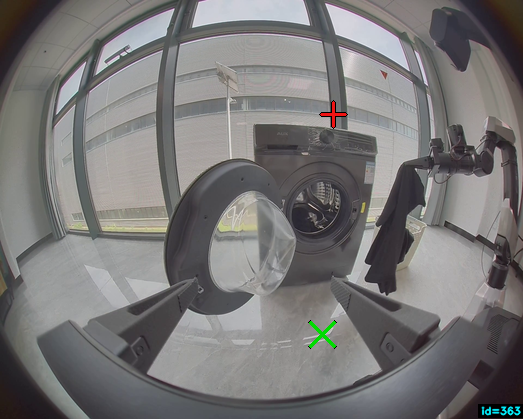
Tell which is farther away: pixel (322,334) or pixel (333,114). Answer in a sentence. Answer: Pixel (333,114) lies farther out.
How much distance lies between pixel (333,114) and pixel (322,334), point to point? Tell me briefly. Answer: 152.4 cm or so.
